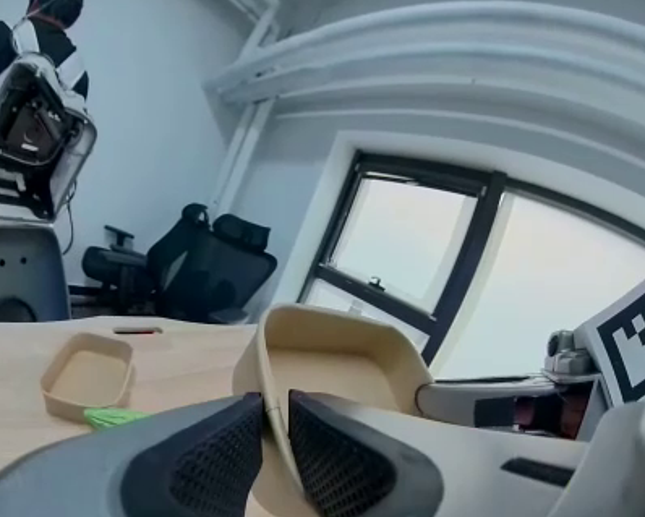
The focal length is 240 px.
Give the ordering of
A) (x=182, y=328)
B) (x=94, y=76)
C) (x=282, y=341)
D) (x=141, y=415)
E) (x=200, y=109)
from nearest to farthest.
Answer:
(x=282, y=341) → (x=141, y=415) → (x=182, y=328) → (x=94, y=76) → (x=200, y=109)

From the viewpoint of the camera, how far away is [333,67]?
3.862 ft

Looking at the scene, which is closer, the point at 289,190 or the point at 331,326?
the point at 331,326

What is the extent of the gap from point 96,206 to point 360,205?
6.243ft

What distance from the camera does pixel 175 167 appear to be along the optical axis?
66.06 inches

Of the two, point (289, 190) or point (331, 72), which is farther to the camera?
point (289, 190)

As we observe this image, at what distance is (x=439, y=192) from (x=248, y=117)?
1.46 meters

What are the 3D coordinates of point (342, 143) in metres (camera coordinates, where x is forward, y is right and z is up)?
(1.565, 0.152, 0.753)

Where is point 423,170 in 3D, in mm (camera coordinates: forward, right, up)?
(1471, 628, 529)

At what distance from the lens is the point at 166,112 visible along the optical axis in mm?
1482

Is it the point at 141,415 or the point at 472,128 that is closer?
the point at 141,415

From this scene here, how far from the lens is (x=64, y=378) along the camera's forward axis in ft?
0.68

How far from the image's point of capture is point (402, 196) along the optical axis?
1568 mm

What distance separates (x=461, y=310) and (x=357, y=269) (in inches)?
26.33

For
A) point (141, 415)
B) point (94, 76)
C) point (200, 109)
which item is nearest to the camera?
point (141, 415)

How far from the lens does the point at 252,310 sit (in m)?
1.58

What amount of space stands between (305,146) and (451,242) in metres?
1.11

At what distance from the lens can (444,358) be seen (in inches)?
49.94

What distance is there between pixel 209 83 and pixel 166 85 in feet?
1.17

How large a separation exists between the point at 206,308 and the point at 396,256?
1.13 m

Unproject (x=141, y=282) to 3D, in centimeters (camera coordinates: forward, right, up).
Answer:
(143.3, -127.7, -16.7)

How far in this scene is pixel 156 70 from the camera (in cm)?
130.8

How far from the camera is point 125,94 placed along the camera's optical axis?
120.3 cm
